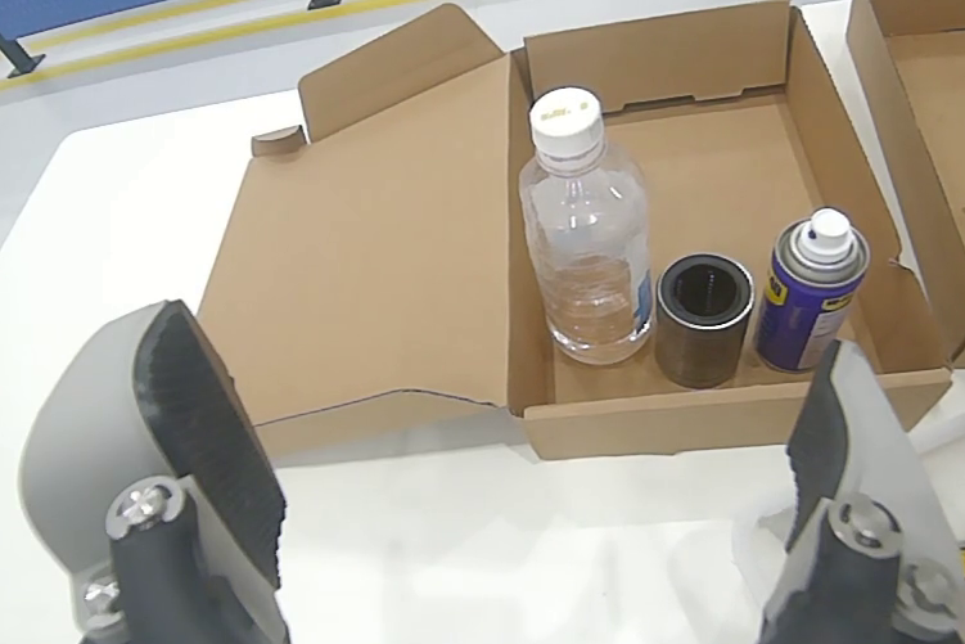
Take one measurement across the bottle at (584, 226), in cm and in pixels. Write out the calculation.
Actual size: about 6.4 cm
Endpoints: (525, 234), (650, 218)
Apparent size = sqrt((650 - 525)^2 + (234 - 218)^2) = 126 px
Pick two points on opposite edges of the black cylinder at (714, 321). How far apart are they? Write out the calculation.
Actual size: about 4.7 cm
Endpoints: (656, 318), (748, 324)
Apparent size = sqrt((748 - 656)^2 + (324 - 318)^2) = 92 px
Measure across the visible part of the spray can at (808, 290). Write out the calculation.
Actual size: about 4.3 cm
Endpoints: (767, 271), (849, 309)
Apparent size = sqrt((849 - 767)^2 + (309 - 271)^2) = 90 px
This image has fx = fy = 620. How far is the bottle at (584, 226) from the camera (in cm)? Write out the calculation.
Depth = focal length * actual size / apparent size = 620 * 6.4 / 126 = 31.5 cm
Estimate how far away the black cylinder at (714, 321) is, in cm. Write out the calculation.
Depth = focal length * actual size / apparent size = 620 * 4.7 / 92 = 31.7 cm
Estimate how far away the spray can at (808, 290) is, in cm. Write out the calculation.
Depth = focal length * actual size / apparent size = 620 * 4.3 / 90 = 29.6 cm
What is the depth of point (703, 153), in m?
0.470
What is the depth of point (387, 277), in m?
0.409
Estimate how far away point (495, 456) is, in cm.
37.4
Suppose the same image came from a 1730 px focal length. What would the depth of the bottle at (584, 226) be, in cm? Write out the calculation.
Depth = focal length * actual size / apparent size = 1730 * 6.4 / 126 = 87.9 cm
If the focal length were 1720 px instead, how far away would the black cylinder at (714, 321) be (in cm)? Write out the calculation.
Depth = focal length * actual size / apparent size = 1720 * 4.7 / 92 = 87.9 cm
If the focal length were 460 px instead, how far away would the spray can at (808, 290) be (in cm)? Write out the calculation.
Depth = focal length * actual size / apparent size = 460 * 4.3 / 90 = 22.0 cm
